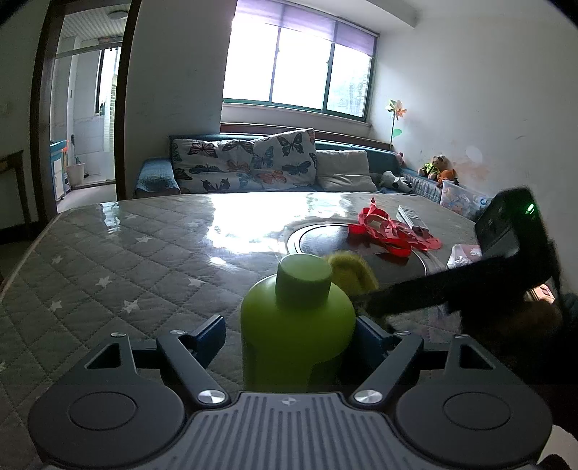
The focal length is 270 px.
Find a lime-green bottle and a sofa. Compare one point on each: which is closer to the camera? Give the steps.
Lime-green bottle: pixel (296, 325), depth ≈ 10.8 cm
Sofa: pixel (253, 163), depth ≈ 182.3 cm
Compare the depths: 10.8 < 182.3
Answer: lime-green bottle
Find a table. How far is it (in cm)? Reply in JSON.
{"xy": [126, 260], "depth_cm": 32.0}
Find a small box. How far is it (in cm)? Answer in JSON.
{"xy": [412, 217], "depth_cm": 60.7}
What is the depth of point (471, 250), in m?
0.375
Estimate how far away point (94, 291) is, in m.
0.253
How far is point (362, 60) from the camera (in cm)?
265.9
